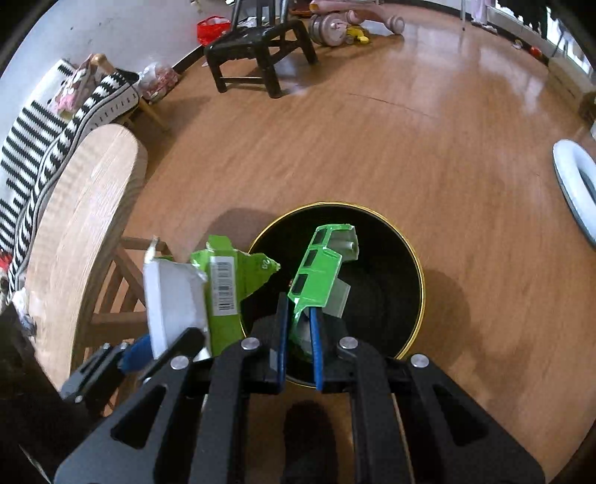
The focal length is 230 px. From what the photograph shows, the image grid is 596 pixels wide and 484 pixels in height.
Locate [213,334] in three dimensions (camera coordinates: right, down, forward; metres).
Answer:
(-0.059, 0.062, 0.140)

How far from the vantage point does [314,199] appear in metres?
0.603

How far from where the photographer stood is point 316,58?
0.827 metres

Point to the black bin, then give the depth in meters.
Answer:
(409, 261), 0.265 meters

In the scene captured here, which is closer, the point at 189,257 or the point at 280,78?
the point at 189,257

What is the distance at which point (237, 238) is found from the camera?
0.621 metres

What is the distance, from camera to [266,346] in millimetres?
80

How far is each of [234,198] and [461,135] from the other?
78.9cm

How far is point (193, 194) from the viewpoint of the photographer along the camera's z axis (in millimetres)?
724

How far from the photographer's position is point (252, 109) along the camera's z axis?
812mm

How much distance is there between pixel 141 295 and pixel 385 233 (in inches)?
17.34

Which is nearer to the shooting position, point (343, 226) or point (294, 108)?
point (343, 226)

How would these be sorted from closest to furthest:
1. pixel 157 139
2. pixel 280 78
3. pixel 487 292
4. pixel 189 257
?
pixel 487 292
pixel 189 257
pixel 280 78
pixel 157 139

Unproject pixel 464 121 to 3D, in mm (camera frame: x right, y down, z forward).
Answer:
(601, -446, 576)

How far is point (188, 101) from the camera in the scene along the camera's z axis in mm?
1023

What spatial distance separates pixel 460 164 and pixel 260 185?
2.039 feet

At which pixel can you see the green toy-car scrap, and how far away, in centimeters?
(320,268), 11.8 centimeters

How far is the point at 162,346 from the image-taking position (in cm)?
10.3

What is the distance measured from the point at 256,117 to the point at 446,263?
2.667 ft
